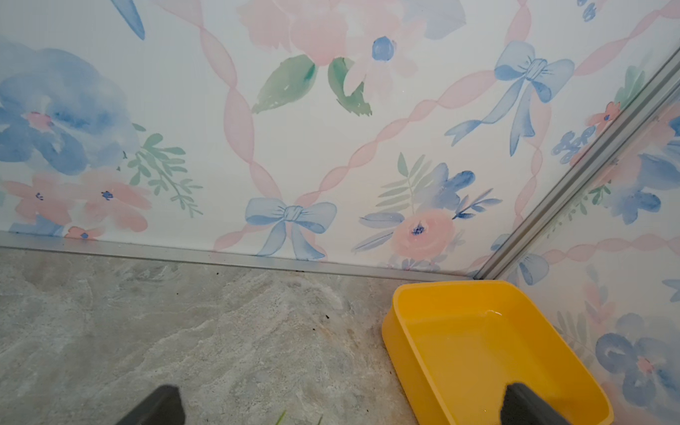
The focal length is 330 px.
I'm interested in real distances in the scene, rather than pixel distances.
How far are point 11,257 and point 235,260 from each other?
0.817ft

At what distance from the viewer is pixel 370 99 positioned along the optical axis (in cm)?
43.9

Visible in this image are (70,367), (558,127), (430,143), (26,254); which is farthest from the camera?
(558,127)

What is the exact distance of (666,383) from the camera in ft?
1.66

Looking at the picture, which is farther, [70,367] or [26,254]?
[26,254]

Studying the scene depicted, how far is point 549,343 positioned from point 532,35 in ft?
1.57

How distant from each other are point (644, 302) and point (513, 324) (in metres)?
0.20

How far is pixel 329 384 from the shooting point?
1.407ft

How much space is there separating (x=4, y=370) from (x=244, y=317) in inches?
8.87

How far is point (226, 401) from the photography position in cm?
36.5

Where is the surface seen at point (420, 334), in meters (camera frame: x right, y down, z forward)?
(0.133, 0.190, 0.556)

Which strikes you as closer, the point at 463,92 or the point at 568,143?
the point at 463,92

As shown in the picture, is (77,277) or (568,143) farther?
(568,143)

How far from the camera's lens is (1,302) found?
0.34m

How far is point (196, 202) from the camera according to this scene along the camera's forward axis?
1.521 ft

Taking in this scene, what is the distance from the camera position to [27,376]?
0.31 m

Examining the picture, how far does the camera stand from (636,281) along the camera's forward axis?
555 millimetres

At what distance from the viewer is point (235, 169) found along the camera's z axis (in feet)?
1.47

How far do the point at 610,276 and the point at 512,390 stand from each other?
2.172ft

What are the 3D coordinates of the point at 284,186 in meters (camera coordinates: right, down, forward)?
(-0.081, -0.036, 0.488)

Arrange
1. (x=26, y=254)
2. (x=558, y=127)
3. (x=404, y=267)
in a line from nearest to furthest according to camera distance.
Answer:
(x=26, y=254) → (x=558, y=127) → (x=404, y=267)

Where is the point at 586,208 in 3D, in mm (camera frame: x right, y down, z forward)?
(473, -7, 633)

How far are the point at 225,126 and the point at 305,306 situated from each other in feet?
0.86
